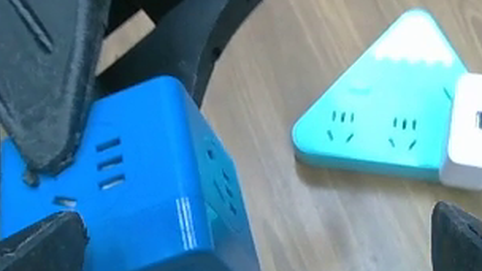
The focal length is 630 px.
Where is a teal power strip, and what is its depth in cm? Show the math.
Pixel: (381, 119)
Endpoints: (361, 170), (401, 17)
Size in pixels = √((401 - 361)² + (170 - 17)²) = 158 px
Actual size ≈ 11.3 cm
Distance = focal length · actual size / size in pixels = 630 · 11.3 / 158 = 45.1 cm
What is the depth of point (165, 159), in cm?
16.5
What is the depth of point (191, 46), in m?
0.256
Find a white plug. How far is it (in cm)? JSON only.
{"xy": [476, 140], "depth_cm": 35.5}
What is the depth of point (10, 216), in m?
0.170
